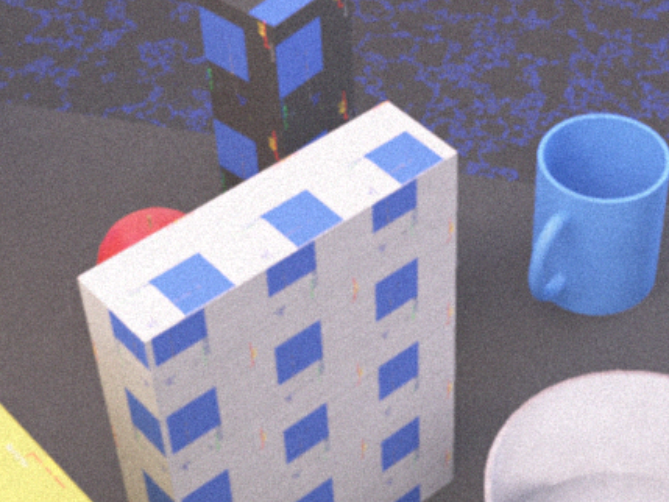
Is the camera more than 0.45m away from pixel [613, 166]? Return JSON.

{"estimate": true}

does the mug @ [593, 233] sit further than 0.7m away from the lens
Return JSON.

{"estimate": true}

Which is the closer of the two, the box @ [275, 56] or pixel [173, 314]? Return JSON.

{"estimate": "pixel [173, 314]"}

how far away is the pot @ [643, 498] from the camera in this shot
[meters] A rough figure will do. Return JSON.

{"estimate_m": 0.98}

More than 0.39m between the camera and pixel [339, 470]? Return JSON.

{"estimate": true}

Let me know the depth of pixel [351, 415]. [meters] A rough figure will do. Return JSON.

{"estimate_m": 0.88}

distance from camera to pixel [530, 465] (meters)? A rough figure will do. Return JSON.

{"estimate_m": 0.97}

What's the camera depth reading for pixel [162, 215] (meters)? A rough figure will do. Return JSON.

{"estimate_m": 1.08}

